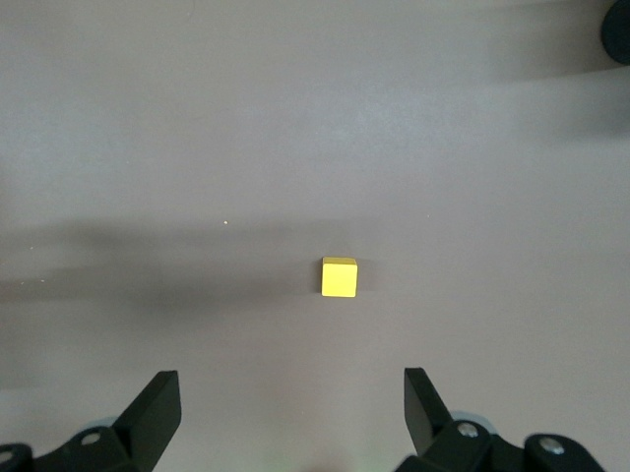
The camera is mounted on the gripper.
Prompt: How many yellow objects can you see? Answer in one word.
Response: One

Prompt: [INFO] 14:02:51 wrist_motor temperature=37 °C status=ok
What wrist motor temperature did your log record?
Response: The log recorded a wrist motor temperature of 37 °C.

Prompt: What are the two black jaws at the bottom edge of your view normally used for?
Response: Gripping objects

Prompt: quick q: the yellow block located at (340, 278) under 20 centimetres from the cam?
Response: No

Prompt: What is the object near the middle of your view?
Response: A small yellow block

